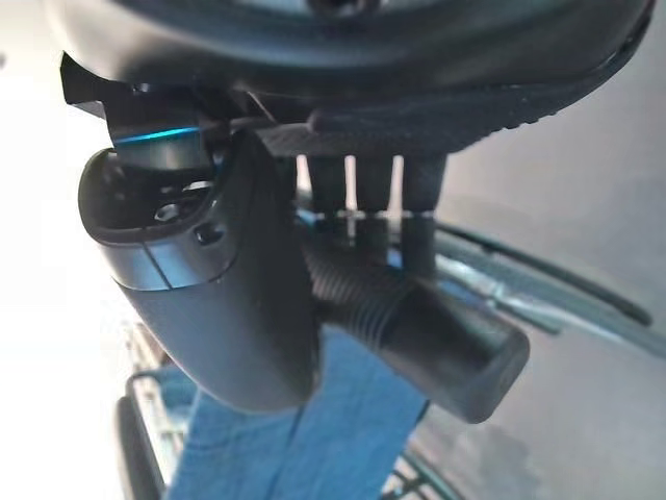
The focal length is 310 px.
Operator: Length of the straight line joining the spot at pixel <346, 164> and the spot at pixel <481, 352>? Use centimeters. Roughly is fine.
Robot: Just about 9 cm.
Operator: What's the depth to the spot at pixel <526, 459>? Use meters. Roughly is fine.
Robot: Estimated at 0.69 m.
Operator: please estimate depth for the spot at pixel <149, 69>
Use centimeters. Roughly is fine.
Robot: Looks like 5 cm.
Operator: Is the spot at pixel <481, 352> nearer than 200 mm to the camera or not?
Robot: Yes.
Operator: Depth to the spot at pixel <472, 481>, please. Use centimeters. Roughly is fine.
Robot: 77 cm.
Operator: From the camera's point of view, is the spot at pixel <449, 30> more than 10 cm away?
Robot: No.
